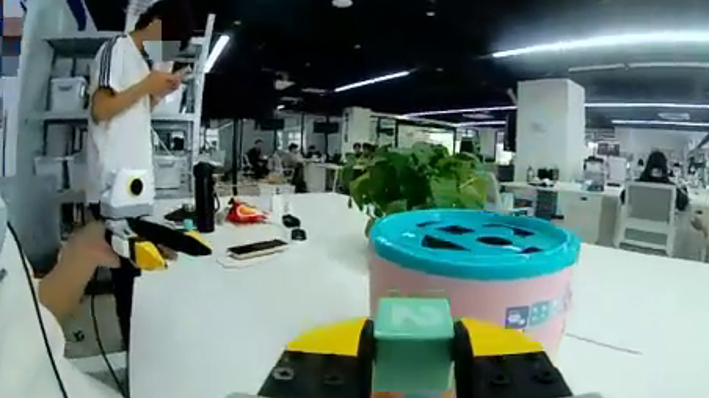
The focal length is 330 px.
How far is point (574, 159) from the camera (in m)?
5.139
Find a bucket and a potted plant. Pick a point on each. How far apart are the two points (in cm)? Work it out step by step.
Bucket: at (502, 268), depth ≈ 20.9 cm
Potted plant: at (397, 180), depth ≈ 72.7 cm
Difference in the image plane ≈ 9.0 cm
Depth difference = 72.7 - 20.9 = 51.8 cm
Straight-line distance = √(difference in the image plane² + depth difference²) = √(9.0² + 51.8²) = 52.6 cm
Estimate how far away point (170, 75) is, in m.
1.118
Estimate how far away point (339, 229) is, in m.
1.123
